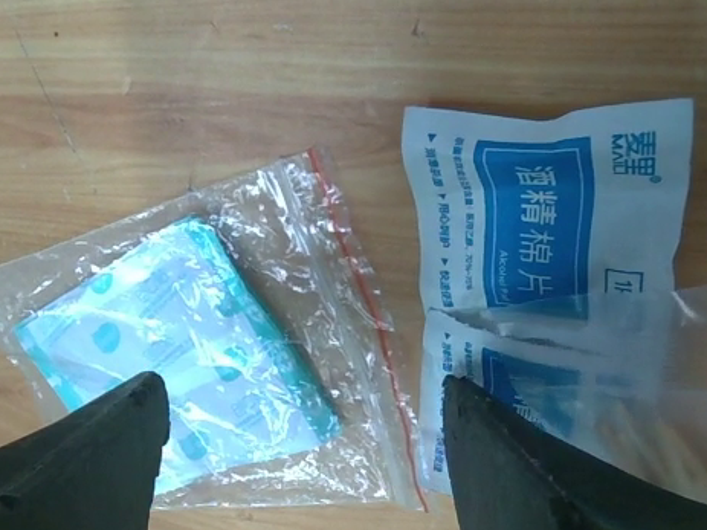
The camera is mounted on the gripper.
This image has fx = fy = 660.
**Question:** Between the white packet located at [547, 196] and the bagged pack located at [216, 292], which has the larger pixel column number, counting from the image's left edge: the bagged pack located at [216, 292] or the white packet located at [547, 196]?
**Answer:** The white packet

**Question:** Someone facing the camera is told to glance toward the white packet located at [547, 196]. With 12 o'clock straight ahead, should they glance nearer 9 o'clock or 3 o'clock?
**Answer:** 9 o'clock

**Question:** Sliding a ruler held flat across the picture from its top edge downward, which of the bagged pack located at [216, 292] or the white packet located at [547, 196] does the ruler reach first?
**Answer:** The white packet

